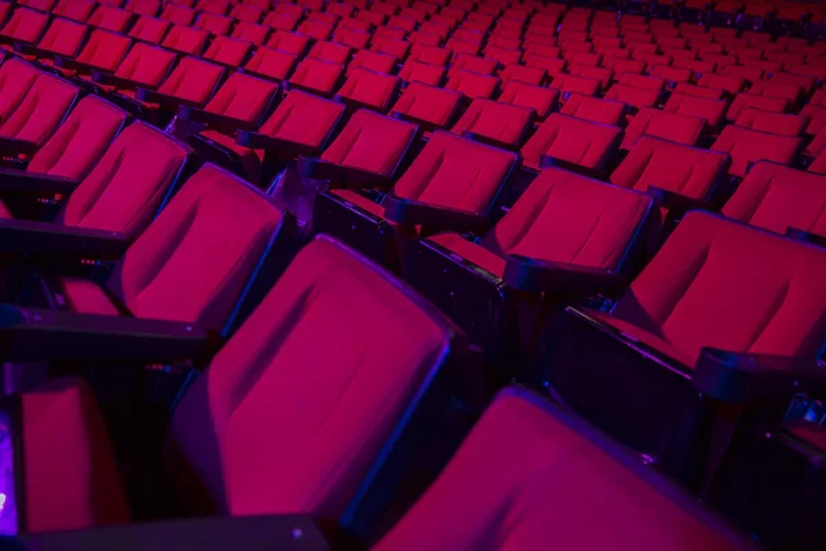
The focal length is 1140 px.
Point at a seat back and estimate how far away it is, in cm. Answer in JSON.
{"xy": [328, 412], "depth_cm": 215.0}
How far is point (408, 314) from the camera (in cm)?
212.4
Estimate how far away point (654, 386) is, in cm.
265.8
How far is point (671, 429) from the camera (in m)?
2.614
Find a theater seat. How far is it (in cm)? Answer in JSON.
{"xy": [529, 234], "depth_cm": 366.1}
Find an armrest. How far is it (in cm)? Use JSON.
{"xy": [560, 277], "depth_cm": 307.3}
